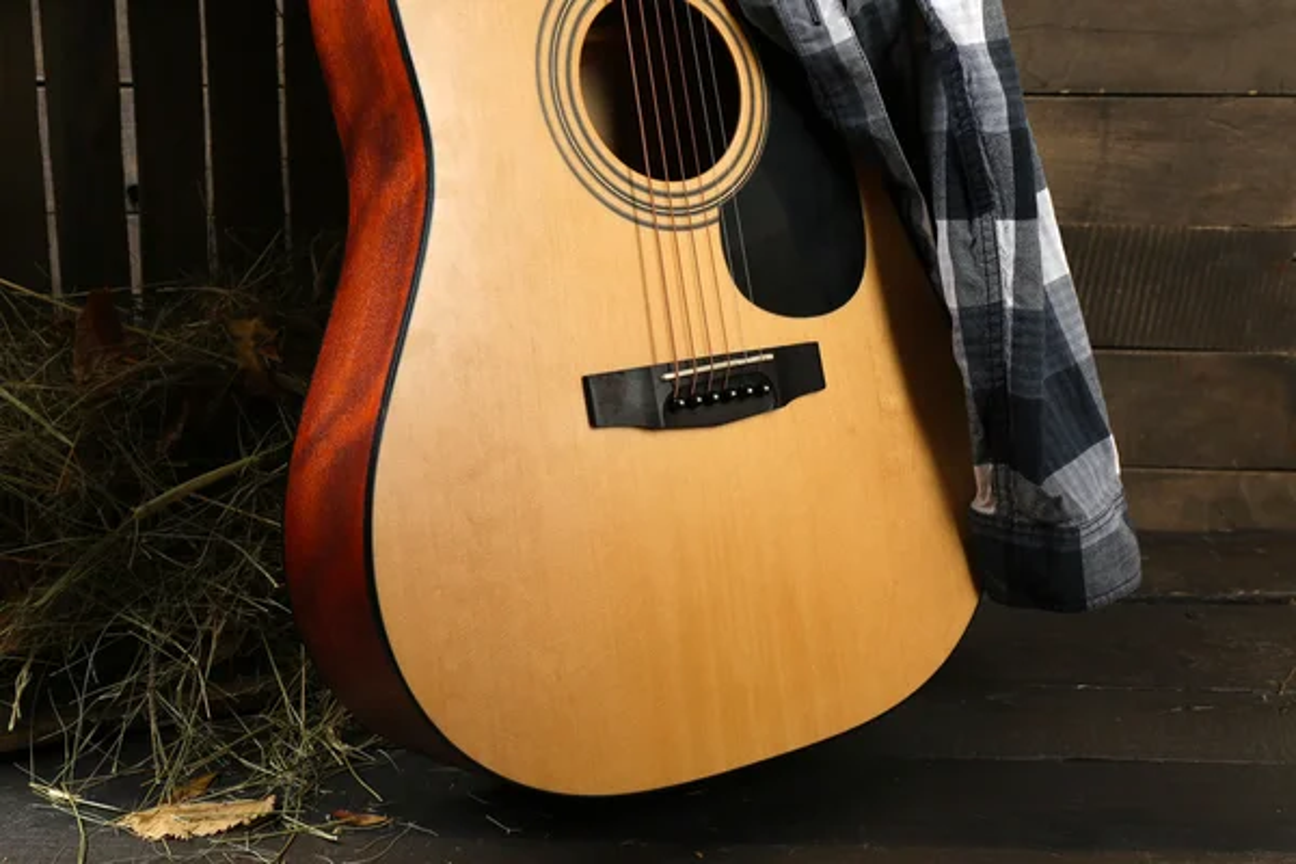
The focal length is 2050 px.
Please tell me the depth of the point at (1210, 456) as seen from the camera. 181.4 centimeters
